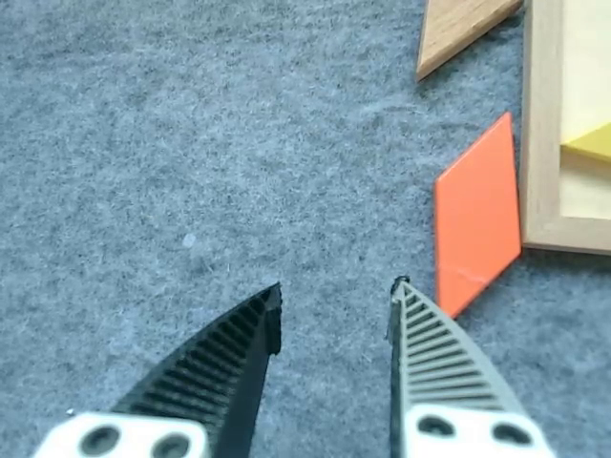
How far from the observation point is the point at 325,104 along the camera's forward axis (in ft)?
0.536

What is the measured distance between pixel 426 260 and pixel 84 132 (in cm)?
14.6

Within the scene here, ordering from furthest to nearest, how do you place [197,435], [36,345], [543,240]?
1. [36,345]
2. [543,240]
3. [197,435]

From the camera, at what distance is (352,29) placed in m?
0.168

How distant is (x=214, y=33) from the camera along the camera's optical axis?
17.9 cm

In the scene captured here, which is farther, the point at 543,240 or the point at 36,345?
the point at 36,345

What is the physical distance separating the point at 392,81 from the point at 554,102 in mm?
54

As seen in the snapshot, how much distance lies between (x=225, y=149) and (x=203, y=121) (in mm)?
16

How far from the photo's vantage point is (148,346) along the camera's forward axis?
0.156 metres

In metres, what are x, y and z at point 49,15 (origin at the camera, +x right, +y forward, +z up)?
(-0.116, 0.196, 0.098)

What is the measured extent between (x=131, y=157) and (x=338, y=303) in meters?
0.101

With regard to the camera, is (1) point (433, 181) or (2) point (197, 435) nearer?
(2) point (197, 435)

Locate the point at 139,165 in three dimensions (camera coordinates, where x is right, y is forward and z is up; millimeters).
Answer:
(-65, 172, 26)

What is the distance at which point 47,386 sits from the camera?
159 millimetres

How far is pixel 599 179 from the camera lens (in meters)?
0.137

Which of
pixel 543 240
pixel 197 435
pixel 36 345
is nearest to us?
pixel 197 435

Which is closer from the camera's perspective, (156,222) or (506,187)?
(506,187)

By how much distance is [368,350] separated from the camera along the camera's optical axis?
0.467 feet

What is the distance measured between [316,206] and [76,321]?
100 millimetres

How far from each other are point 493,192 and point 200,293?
4.15 inches

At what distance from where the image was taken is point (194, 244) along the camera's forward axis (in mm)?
161

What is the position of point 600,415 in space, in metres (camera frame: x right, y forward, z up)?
(0.087, 0.127, -0.055)

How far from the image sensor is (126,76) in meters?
0.182
